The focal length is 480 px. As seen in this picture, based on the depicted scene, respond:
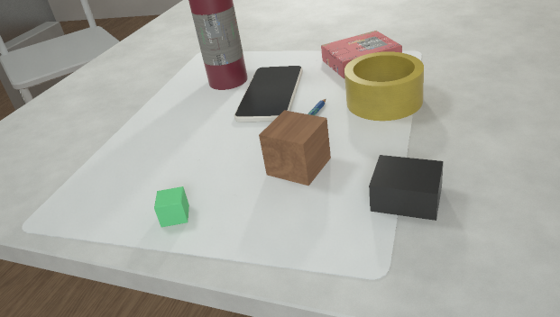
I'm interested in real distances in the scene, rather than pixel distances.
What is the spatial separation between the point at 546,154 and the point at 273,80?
0.370 metres

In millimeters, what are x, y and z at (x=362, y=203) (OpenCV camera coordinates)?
(80, 44, 474)

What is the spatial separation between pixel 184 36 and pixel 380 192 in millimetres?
624

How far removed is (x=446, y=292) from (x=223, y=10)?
0.461 meters

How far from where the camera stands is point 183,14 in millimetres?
1047

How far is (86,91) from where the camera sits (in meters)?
0.784

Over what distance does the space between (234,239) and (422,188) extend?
0.588ft

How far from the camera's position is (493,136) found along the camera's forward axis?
53.4 centimetres

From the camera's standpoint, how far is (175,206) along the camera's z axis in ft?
1.551

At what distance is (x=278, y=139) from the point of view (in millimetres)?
491

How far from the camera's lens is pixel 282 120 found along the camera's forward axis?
520 mm

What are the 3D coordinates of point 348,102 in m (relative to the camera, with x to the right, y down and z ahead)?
(0.088, -0.072, 0.614)

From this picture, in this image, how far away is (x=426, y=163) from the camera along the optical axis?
1.505ft

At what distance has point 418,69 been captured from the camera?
0.582 m

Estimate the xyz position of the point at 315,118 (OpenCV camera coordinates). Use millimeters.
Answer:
(37, -43, 513)

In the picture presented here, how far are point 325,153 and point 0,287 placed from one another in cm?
149.2

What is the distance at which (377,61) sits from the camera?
63.5 centimetres

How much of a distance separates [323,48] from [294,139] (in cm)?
29.3
